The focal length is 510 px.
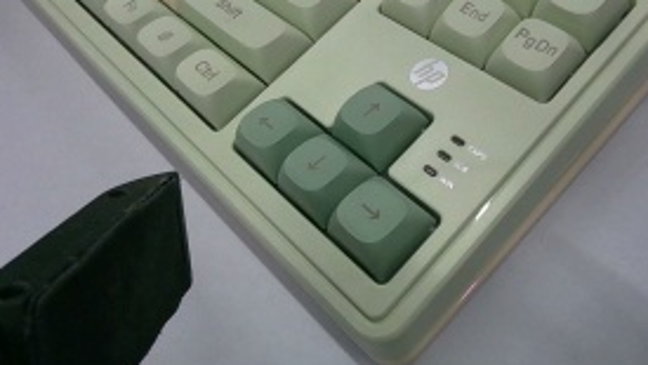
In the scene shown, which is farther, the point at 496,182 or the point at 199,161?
the point at 199,161

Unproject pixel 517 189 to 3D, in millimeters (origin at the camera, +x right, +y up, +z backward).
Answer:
(43, -2, -110)

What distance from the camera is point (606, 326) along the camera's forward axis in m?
0.112

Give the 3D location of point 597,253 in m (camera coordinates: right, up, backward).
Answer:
(0.068, -0.018, -0.120)

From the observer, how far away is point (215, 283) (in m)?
0.145

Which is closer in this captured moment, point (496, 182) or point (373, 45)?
point (496, 182)

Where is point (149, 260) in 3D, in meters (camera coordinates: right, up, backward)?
(-0.026, -0.012, -0.083)

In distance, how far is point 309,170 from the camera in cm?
12.0

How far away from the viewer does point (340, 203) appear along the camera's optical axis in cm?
11.3

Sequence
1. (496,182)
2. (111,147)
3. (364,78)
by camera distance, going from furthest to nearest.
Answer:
(111,147) > (364,78) > (496,182)

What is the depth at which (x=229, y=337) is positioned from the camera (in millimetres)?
137

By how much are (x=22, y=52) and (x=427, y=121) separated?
0.599ft

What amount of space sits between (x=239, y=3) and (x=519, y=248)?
10.8cm

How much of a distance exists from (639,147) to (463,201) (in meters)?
0.060

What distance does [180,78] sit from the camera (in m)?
0.148

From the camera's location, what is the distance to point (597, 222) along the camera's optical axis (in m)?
0.124

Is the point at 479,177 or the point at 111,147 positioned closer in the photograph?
the point at 479,177

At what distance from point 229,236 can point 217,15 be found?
6.6cm

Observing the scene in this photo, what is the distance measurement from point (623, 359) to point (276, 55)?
0.115m

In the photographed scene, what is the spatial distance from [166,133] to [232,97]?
0.022 m

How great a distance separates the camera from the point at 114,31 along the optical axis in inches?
6.96

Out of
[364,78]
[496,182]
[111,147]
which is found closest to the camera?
[496,182]

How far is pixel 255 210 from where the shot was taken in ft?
0.419
